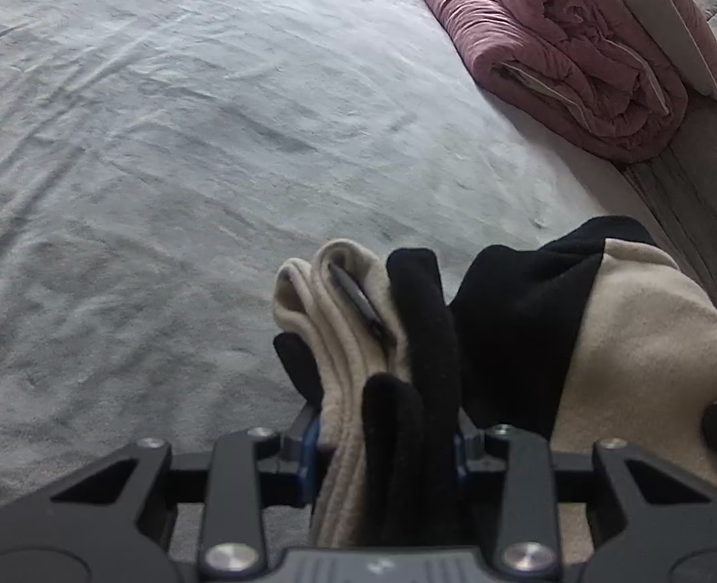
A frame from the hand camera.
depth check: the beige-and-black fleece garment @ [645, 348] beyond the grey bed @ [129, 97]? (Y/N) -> N
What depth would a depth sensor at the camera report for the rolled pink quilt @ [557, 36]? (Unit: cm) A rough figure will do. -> roughly 84 cm
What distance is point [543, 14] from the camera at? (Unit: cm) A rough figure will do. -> roughly 82 cm
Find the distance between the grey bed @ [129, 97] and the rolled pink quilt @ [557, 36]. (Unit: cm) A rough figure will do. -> roughly 83 cm
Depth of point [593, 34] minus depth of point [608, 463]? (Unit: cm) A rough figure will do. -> roughly 75 cm
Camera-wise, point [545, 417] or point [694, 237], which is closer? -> point [545, 417]
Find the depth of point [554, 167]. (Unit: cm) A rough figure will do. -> roughly 75 cm
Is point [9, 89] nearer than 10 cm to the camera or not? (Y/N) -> N
